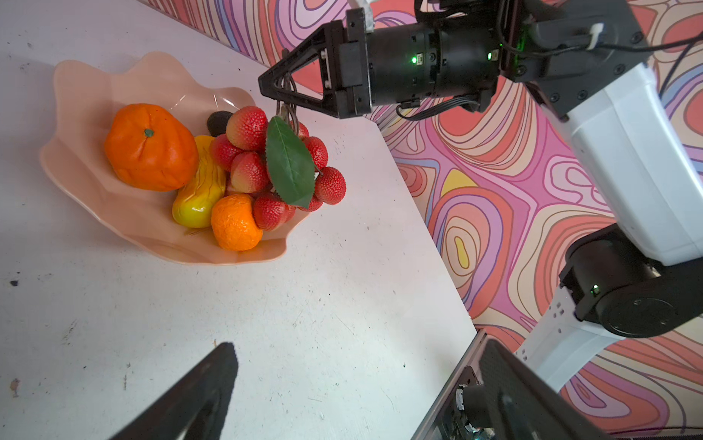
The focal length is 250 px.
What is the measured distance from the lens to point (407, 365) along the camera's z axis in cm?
44.9

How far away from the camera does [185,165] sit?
0.259 metres

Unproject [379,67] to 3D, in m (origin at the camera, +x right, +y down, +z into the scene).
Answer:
(0.024, -0.121, 0.212)

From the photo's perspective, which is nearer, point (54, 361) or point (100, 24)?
point (54, 361)

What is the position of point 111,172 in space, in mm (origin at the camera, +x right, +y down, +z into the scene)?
(-230, -42, 245)

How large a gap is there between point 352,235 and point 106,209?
36.2 centimetres

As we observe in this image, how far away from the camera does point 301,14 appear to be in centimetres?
53.7

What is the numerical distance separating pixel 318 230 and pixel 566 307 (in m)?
0.359

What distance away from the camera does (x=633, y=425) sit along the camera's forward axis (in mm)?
571

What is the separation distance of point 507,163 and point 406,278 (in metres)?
0.438

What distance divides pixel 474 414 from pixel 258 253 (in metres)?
0.465

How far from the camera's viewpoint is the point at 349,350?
37.6 cm

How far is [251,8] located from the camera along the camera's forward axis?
491mm

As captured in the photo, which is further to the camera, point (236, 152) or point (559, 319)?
point (559, 319)

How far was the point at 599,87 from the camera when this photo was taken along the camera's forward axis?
19.4 cm

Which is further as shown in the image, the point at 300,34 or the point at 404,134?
the point at 404,134

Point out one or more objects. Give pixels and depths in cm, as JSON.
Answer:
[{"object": "fruit bowl", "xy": [80, 108], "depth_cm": 22.6}]

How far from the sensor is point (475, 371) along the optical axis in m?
0.590
